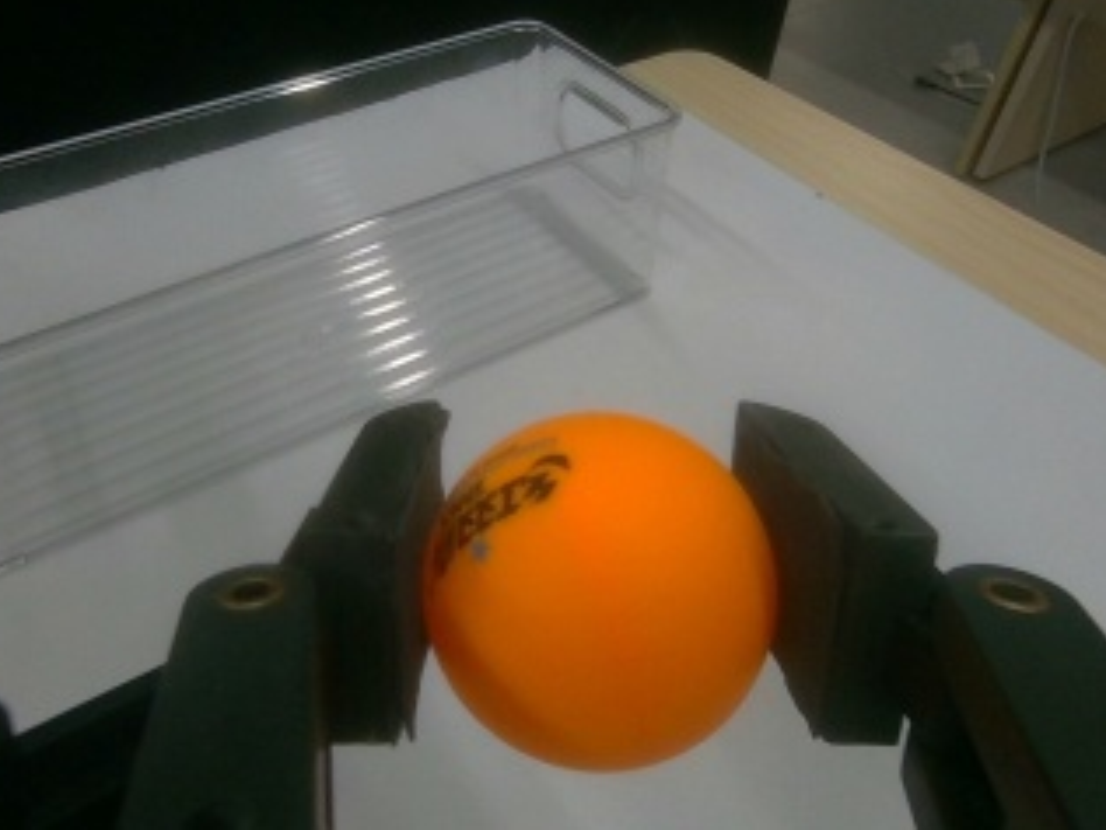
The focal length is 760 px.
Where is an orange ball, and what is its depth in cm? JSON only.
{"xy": [600, 593], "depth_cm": 7.0}
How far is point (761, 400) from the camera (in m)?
0.263
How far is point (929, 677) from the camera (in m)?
0.069
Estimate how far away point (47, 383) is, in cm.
19.7
